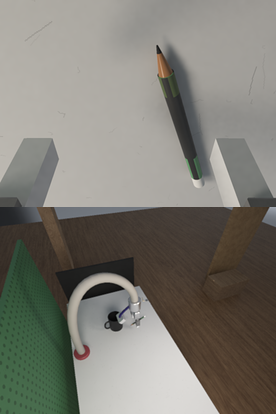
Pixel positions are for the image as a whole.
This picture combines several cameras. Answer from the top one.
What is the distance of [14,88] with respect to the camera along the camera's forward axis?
14.1 centimetres

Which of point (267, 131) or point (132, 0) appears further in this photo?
point (267, 131)

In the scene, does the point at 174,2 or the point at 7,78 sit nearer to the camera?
the point at 174,2

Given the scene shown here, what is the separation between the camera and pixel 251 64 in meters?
0.134

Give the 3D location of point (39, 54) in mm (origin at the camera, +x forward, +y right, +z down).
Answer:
(127, -54, -27)

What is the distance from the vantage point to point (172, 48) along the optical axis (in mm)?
127

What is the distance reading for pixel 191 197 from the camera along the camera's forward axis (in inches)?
8.74

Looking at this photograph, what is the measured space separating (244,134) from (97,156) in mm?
110

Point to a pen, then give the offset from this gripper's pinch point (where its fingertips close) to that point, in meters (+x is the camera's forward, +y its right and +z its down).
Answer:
[179, 117], offset (0.039, 0.027, -0.010)

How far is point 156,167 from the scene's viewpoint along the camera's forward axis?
0.191 meters

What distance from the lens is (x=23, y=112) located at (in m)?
0.153

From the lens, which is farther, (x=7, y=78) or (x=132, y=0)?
(x=7, y=78)

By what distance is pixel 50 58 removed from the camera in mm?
129

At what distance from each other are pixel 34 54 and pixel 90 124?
5.8cm

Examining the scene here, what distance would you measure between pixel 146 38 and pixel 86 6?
0.033 m

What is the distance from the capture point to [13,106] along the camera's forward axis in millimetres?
150

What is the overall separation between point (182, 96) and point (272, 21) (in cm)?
6.1

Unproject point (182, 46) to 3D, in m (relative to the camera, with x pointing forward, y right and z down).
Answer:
(0.126, 0.024, -0.031)
